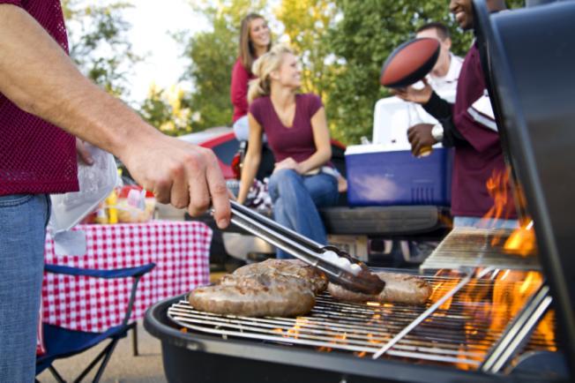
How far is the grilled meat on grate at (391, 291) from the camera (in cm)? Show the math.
Edges: (328, 285), (431, 289)
True size ≈ 28.8 cm
Apparent size = √((431 - 328)² + (289 - 285)²) = 103 px
Focal length ≈ 530 px
Depth = focal length × true size / apparent size = 530 × 28.8 / 103 = 148.2 cm
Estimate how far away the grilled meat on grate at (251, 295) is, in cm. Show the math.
Edges: (187, 296), (315, 296)
True size ≈ 32.1 cm
Apparent size = 315 - 187 = 128 px
Depth = focal length × true size / apparent size = 530 × 32.1 / 128 = 132.9 cm
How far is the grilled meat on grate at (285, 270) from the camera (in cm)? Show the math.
Edges: (236, 269), (326, 289)
True size ≈ 28.5 cm
Apparent size = √((326 - 236)² + (289 - 269)²) = 92 px
Depth = focal length × true size / apparent size = 530 × 28.5 / 92 = 164.2 cm
